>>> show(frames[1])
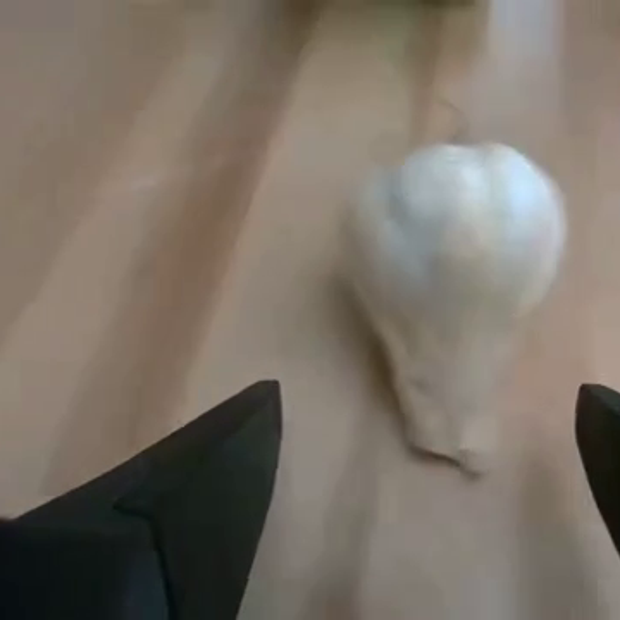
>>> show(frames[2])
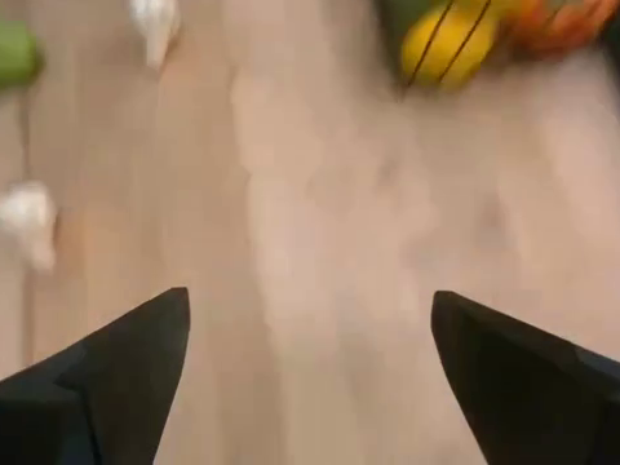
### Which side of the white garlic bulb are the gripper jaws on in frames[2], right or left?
right

